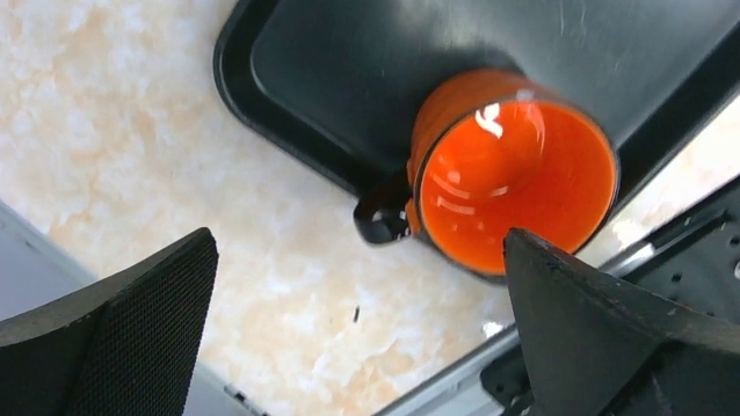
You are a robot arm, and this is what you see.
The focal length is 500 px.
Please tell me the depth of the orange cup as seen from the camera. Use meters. I'd say 0.296 m.
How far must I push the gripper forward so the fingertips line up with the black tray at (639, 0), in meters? About 0.164 m.
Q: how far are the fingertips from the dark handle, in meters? That's about 0.099 m.
